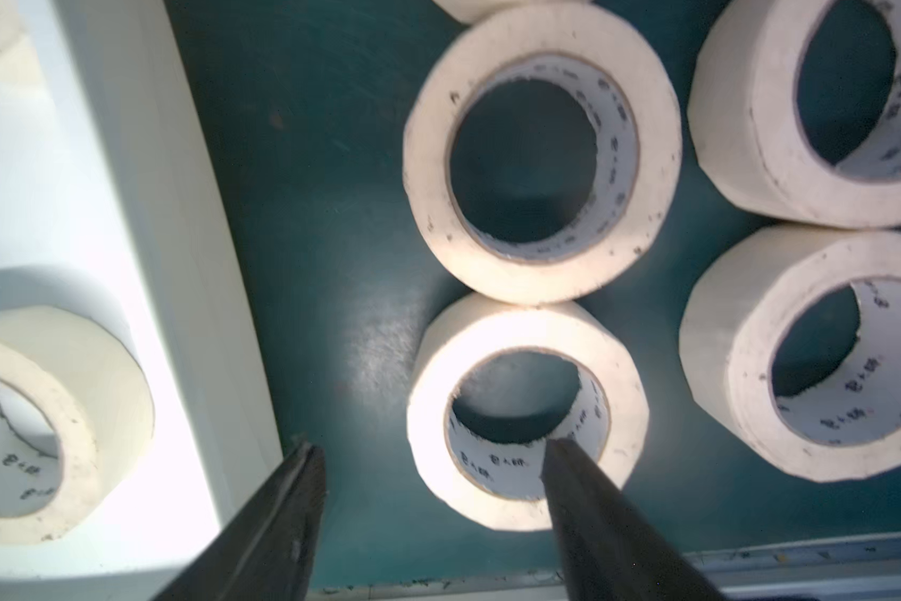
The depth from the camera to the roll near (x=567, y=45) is 14.2 centimeters.
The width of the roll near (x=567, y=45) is 11.5 centimeters.
